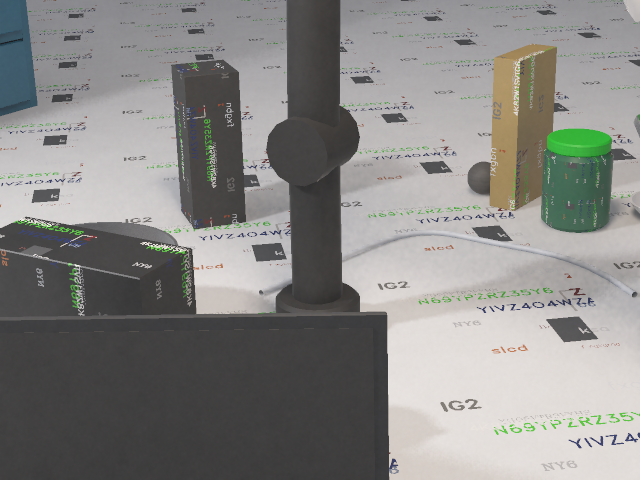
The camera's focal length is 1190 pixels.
Prompt: Tell me the distance between the jar at x=577, y=180 and point x=209, y=426.
A: 8.3 ft
B: 15.2 ft
C: 2.5 ft
D: 4.6 ft
Response: C

Prompt: Does the box at x=521, y=123 appear closer to the camera than point x=381, y=78 in this picture?
A: Yes
B: No
Response: A

Prompt: What's the range from the camera to the jar at x=577, y=180?
A: 4.5 ft
B: 2.7 ft
Response: A

